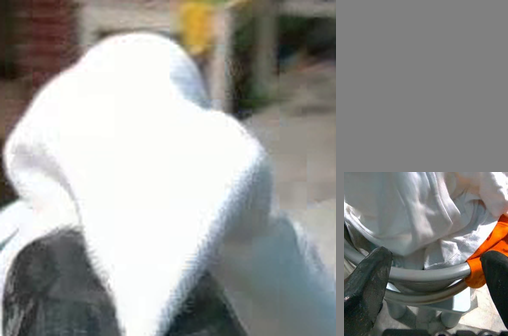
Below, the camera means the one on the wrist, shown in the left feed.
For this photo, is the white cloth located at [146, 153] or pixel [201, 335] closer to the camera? pixel [201, 335]
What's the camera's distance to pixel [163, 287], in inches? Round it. 3
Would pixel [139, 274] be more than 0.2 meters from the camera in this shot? no
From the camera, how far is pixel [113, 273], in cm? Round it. 7
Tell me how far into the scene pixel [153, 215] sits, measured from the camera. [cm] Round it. 8
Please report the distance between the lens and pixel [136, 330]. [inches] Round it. 3
